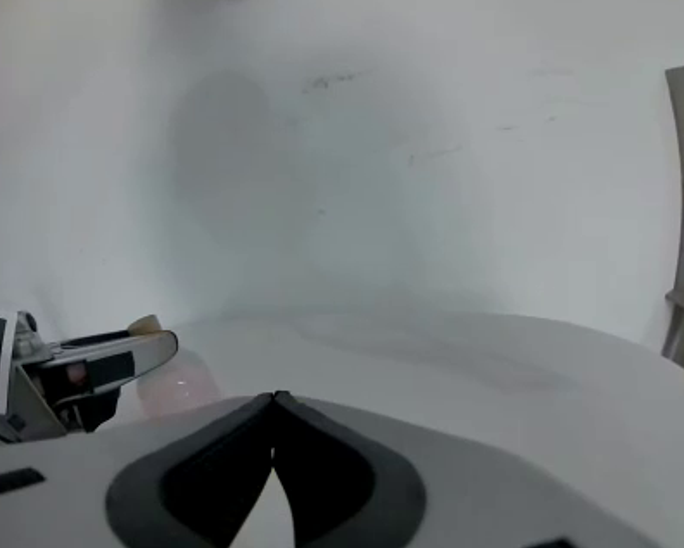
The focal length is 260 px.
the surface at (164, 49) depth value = 27.7 cm
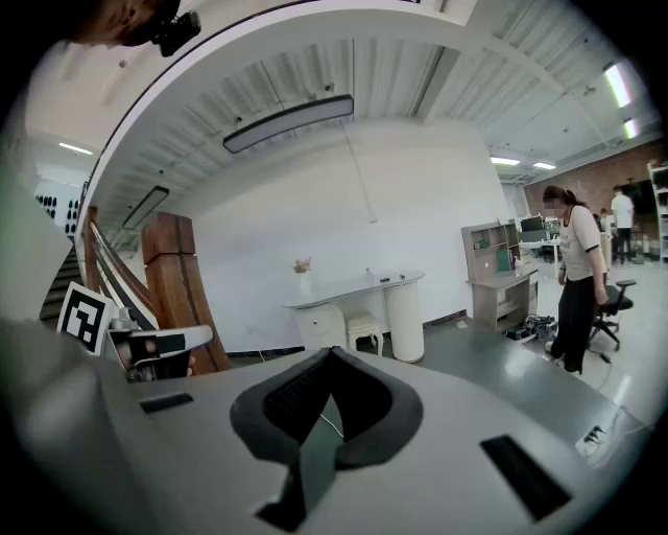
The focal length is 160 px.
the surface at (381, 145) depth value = 145.4 cm
